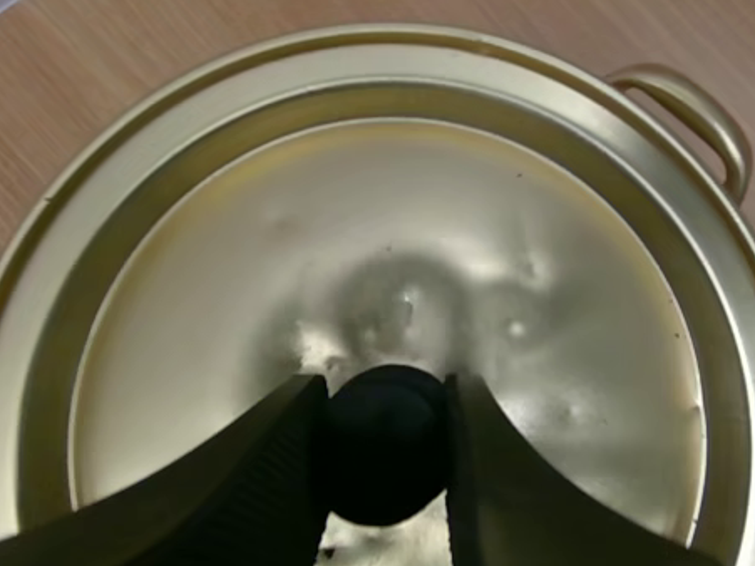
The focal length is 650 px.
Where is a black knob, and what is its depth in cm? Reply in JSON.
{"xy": [389, 442], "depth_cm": 11.2}
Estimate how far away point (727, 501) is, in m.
0.134
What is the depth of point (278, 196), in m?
0.145
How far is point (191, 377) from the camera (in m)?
0.140
